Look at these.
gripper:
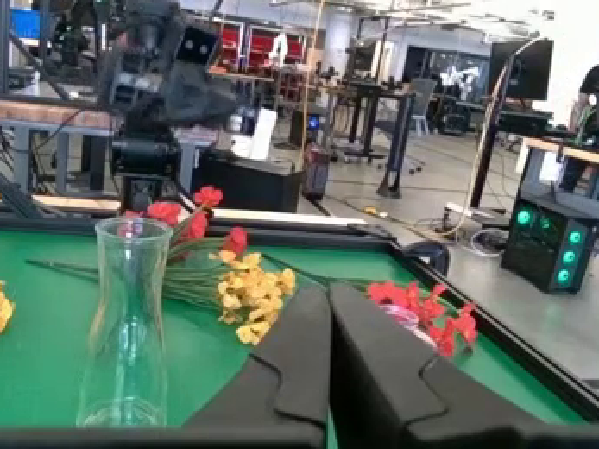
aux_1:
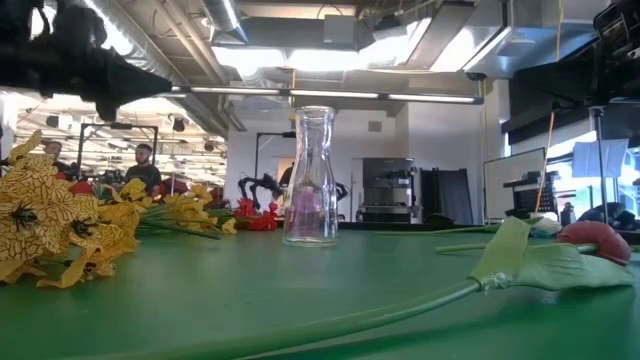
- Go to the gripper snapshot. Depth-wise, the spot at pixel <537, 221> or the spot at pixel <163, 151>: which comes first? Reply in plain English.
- I'd say the spot at pixel <163, 151>.
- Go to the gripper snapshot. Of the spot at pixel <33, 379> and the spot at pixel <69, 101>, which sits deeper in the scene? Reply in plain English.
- The farther one is the spot at pixel <69, 101>.
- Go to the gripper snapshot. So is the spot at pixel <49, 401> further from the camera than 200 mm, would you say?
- Yes.
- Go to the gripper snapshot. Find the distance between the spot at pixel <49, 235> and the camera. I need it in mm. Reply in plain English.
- Maybe 733 mm.
